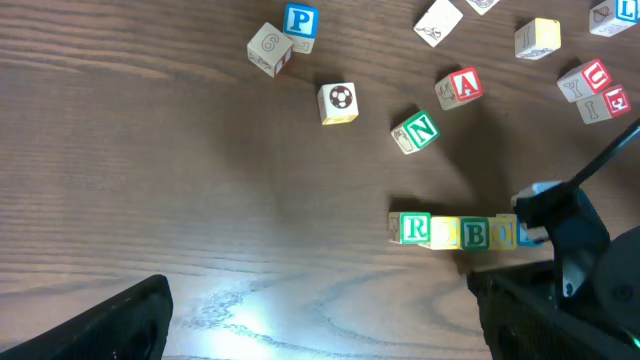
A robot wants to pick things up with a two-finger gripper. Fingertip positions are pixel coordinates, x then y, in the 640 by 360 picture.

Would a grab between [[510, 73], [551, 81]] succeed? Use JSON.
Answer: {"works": false, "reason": "misses"}

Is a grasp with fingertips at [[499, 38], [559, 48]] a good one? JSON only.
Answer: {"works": true}

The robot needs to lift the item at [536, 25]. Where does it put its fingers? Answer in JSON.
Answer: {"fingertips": [[513, 21], [550, 62]]}

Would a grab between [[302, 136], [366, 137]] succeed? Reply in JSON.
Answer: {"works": false, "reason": "slips"}

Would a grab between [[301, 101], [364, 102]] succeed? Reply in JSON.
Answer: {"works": true}

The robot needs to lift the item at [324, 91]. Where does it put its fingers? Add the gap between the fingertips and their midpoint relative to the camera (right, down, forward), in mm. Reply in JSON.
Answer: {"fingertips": [[307, 109], [360, 106]], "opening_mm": 52, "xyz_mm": [12, -71, 317]}

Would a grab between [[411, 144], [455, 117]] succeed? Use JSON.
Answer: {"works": false, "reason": "finger_hits_object"}

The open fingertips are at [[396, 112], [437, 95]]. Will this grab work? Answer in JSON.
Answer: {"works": false, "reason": "slips"}

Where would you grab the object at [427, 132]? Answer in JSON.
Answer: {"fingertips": [[378, 145], [430, 108]]}

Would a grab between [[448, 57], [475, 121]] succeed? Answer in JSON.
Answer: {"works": true}

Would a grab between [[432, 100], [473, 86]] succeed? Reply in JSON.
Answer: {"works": true}

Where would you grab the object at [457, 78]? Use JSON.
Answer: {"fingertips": [[442, 67], [466, 115]]}

